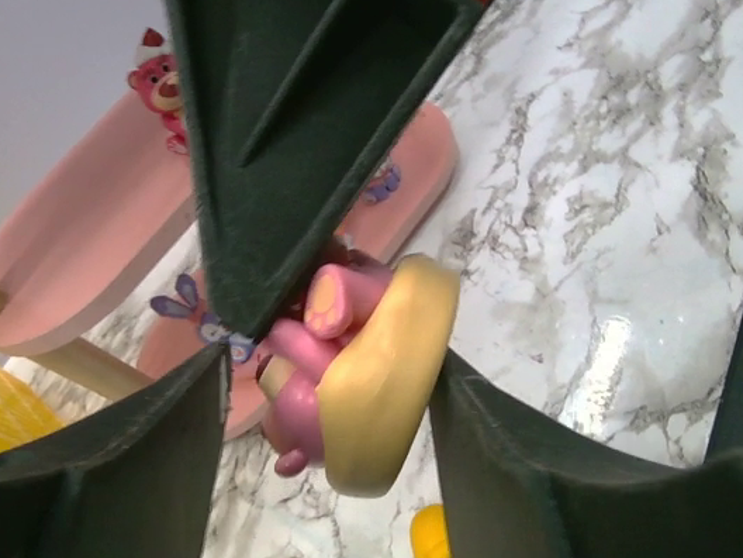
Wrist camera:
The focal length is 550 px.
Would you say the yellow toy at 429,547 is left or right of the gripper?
Should be right.

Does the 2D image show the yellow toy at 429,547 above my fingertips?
No.

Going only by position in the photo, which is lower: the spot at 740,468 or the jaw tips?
In the photo, the spot at 740,468 appears lower than the jaw tips.

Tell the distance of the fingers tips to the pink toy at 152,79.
About 24 centimeters from the pink toy at 152,79.

